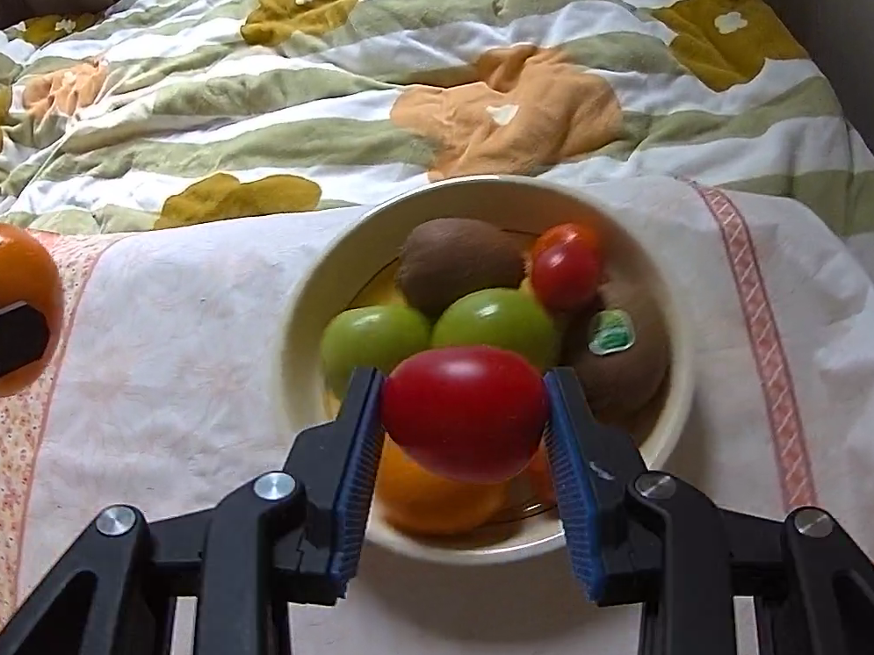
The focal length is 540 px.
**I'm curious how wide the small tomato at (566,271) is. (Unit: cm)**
Just about 3.1 centimetres.

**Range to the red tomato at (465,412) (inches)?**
I'd say 3.9 inches.

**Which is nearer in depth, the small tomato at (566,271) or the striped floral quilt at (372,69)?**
The small tomato is nearer the lens.

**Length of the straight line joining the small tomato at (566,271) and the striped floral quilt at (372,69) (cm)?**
Looks like 59.6 centimetres.

